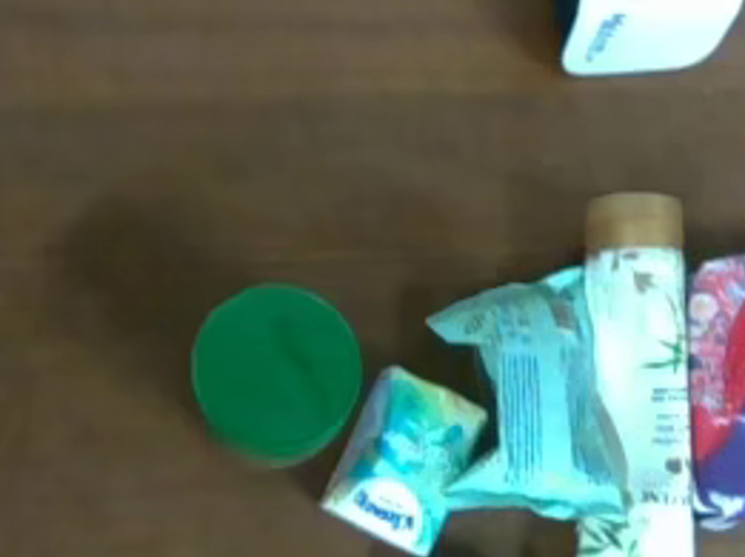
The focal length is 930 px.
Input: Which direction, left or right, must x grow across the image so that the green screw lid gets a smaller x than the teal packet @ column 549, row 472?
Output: right
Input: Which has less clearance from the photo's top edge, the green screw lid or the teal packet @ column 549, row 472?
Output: the green screw lid
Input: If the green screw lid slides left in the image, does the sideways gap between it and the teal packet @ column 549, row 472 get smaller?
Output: no
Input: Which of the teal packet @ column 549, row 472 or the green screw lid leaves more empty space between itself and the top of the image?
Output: the teal packet
